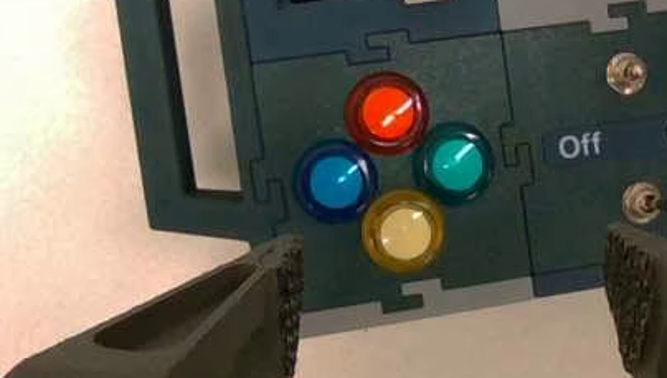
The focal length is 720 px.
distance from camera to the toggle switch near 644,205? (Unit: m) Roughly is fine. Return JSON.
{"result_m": 0.28}
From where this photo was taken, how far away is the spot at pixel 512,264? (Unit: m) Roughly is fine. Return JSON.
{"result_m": 0.29}
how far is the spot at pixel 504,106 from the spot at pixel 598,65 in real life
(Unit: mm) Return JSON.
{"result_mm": 43}
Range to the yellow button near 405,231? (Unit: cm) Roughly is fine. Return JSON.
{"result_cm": 27}
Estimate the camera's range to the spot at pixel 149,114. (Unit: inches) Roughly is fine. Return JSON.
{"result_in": 11}
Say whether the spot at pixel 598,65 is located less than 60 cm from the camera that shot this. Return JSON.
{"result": true}
